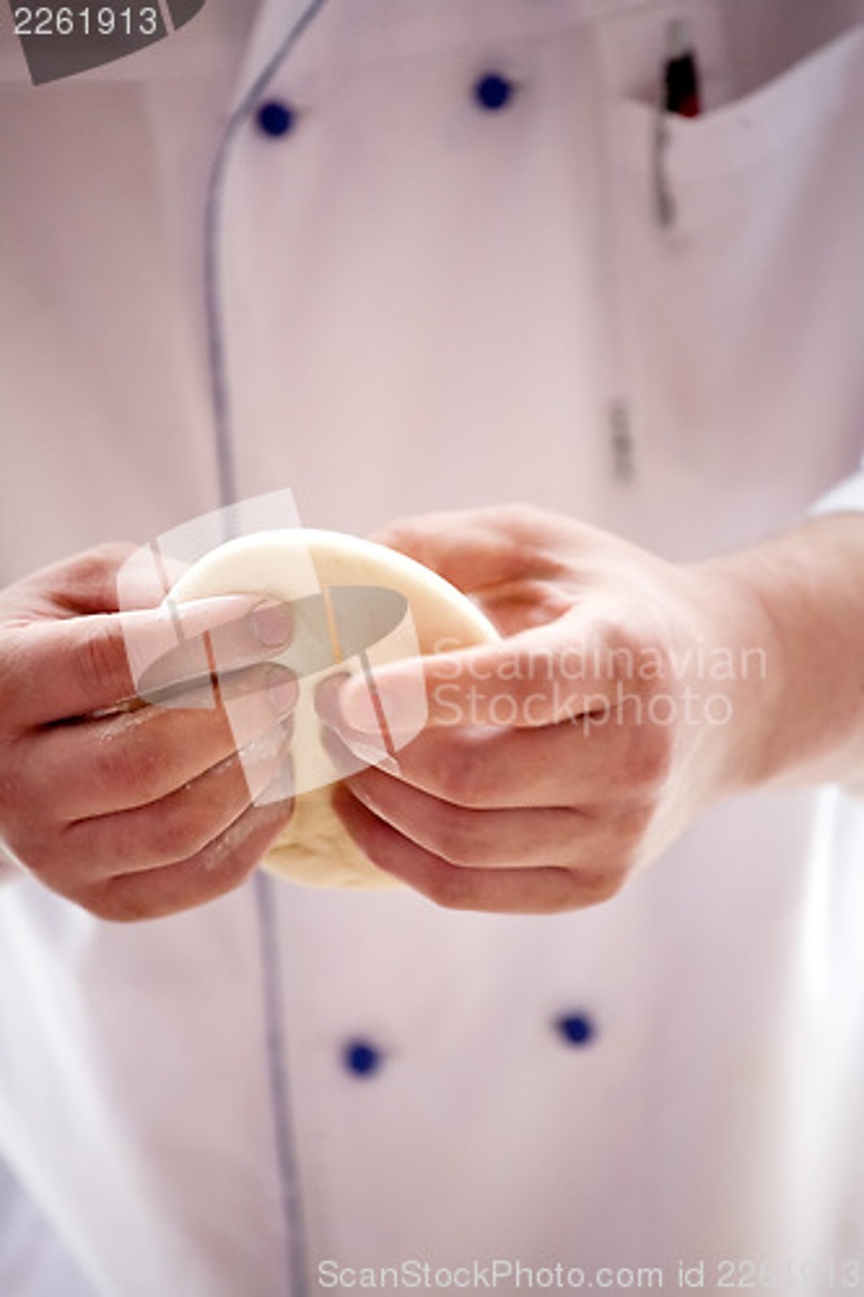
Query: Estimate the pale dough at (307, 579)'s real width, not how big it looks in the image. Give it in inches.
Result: ~4.3 in
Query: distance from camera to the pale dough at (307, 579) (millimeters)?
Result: ~532 mm
